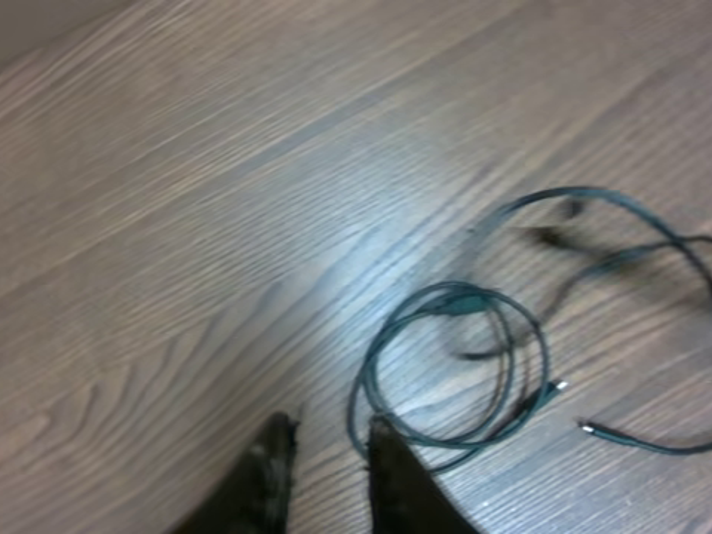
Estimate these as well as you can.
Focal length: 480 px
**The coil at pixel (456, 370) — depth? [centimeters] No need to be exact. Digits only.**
34

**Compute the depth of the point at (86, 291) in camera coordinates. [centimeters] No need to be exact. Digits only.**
34

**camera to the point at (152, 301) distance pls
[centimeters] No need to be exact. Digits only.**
34

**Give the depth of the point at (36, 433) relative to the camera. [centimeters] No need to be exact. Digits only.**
32

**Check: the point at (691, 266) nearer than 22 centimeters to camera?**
no

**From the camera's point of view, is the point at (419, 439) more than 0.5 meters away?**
no

